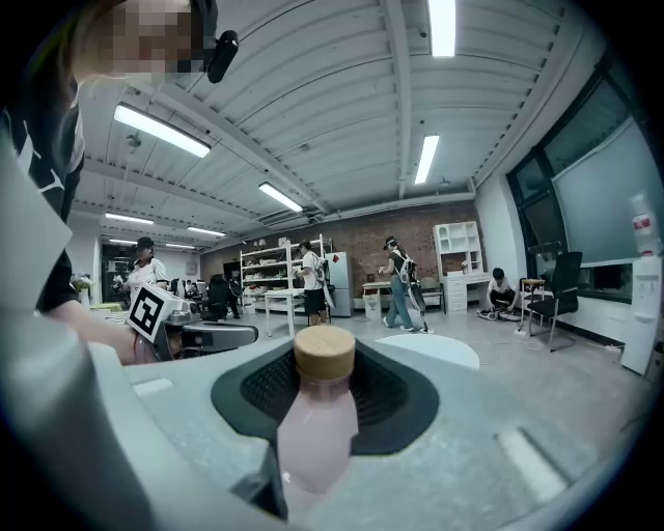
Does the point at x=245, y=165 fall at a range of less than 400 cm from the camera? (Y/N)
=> Y
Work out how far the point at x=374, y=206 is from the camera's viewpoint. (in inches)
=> 138.1 in
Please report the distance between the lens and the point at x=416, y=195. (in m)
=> 3.566 m
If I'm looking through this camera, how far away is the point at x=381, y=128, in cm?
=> 168.3 cm
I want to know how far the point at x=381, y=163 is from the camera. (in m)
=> 2.457 m
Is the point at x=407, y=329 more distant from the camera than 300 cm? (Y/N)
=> N
